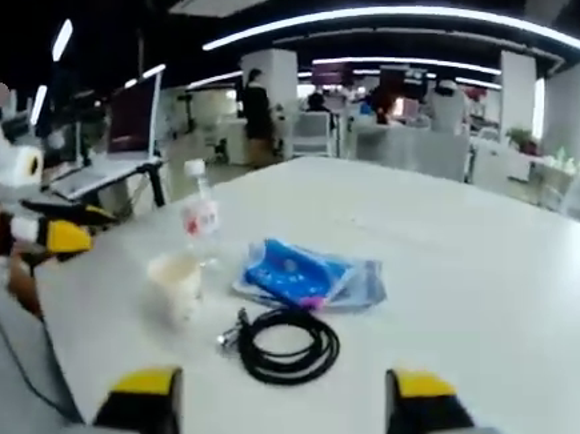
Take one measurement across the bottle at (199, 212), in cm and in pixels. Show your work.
True size ≈ 5.6 cm
Edges: (183, 212), (218, 212)
Apparent size = 218 - 183 = 35 px
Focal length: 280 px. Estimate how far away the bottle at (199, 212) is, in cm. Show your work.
Distance from the camera = focal length * true size / apparent size = 280 * 5.6 / 35 = 44.8 cm
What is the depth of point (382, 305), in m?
0.357
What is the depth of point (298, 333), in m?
0.325
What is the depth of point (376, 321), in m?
0.333
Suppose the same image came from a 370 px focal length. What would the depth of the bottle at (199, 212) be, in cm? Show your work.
Distance from the camera = focal length * true size / apparent size = 370 * 5.6 / 35 = 59.2 cm
